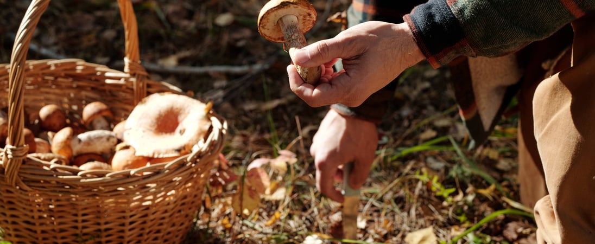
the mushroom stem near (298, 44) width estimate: 2.2 centimeters
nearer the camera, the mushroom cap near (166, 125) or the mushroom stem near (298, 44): The mushroom stem
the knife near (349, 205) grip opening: 2.4 centimeters
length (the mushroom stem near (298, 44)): 8.4 centimeters
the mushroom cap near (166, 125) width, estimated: 12.8 centimeters
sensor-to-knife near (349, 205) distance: 106.3 centimeters
